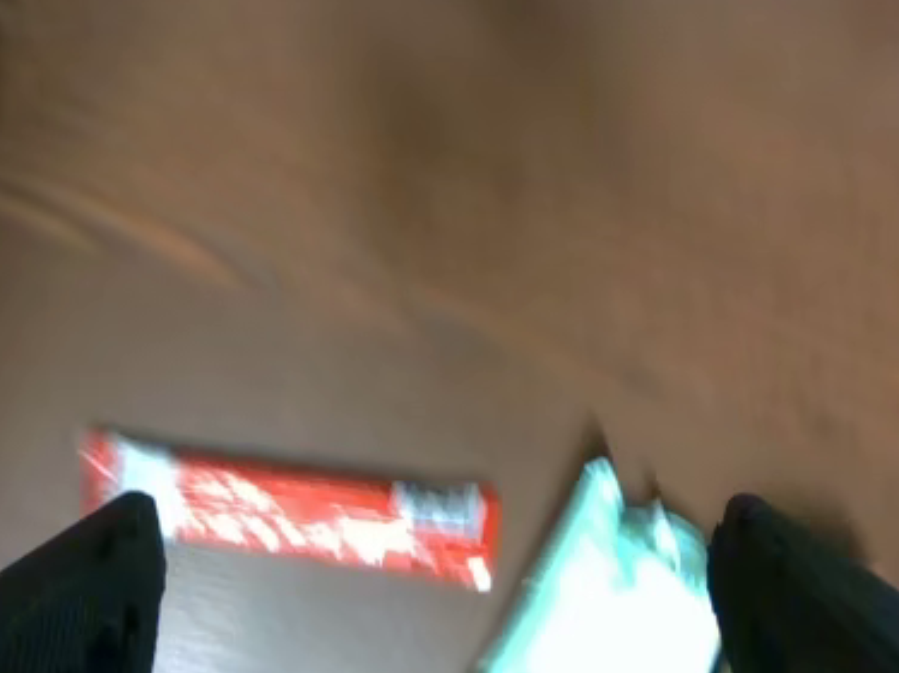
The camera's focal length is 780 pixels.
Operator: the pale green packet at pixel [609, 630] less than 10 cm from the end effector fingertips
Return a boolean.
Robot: false
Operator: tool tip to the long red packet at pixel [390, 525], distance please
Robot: roughly 22 cm
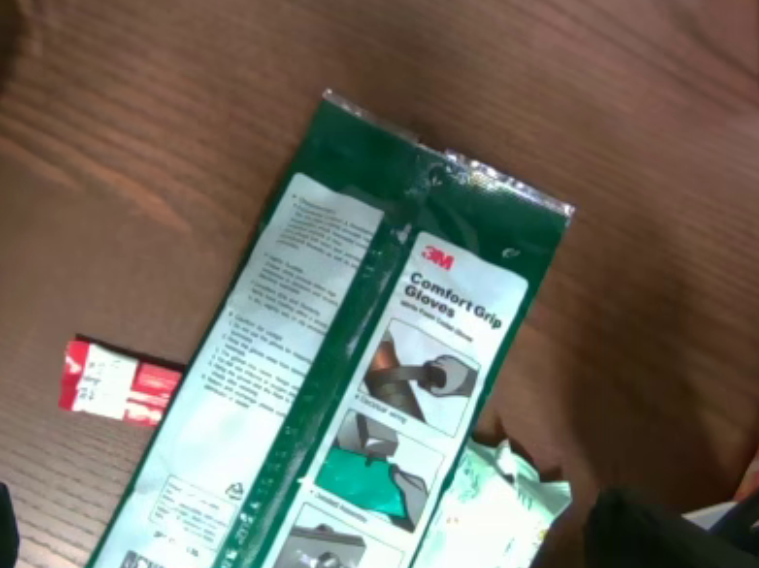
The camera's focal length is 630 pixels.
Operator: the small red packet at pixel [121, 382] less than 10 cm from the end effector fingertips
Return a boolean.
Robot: false
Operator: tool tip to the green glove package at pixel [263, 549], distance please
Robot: roughly 21 cm
